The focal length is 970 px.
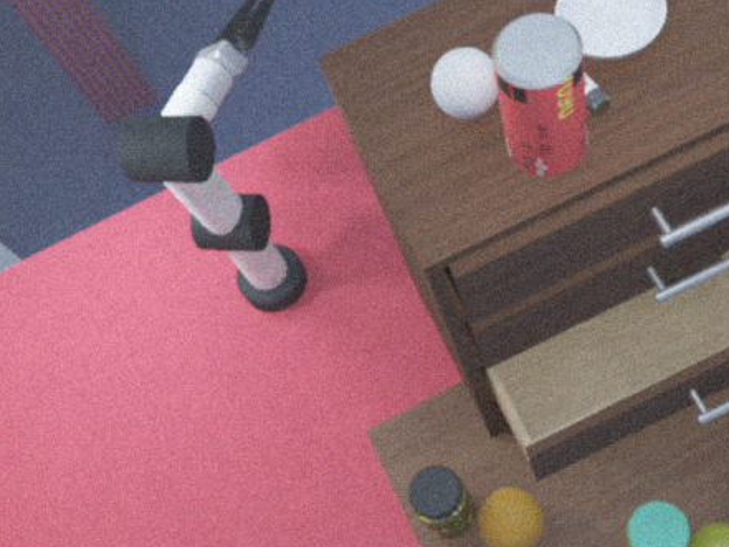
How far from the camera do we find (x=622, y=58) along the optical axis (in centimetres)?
82.3

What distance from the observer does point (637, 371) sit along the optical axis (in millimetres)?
1038

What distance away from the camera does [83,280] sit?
1426 mm

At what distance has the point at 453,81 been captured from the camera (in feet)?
2.59

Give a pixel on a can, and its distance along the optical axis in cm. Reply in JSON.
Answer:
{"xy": [541, 93], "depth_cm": 69.0}

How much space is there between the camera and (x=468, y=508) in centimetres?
108.3

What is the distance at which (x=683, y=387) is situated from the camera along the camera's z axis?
941 mm

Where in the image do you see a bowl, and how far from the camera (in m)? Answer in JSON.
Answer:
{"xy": [614, 12], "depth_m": 0.842}

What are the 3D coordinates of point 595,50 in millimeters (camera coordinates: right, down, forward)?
(197, -190, 827)

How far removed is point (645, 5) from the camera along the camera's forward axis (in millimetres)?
830

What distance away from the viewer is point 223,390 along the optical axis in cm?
129.4
